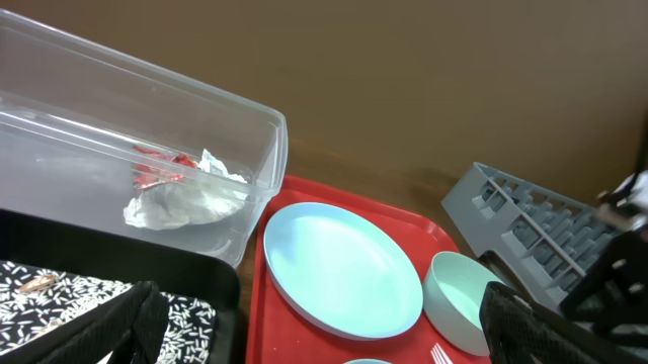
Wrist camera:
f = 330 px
The arm's lateral step to align the jaws with the black tray at 44,243 is 7.9 inches left.
The red serving tray at 287,342 sits 7.9 inches from the gripper's fingertips.
The axial distance from the jaws to the black tray at 44,243 is 4.7 inches.
